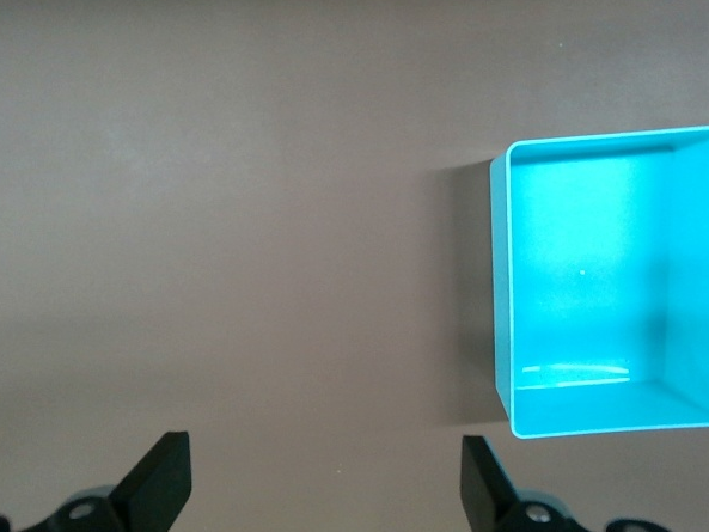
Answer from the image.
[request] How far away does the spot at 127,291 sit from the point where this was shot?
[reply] 59.7 centimeters
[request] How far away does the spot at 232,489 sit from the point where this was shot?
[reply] 64.0 centimeters
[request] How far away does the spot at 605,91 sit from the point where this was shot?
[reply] 54.2 centimeters
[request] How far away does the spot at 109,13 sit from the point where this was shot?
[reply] 54.3 centimeters
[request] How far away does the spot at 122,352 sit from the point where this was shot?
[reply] 61.1 centimeters
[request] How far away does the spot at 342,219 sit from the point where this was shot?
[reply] 57.5 centimeters
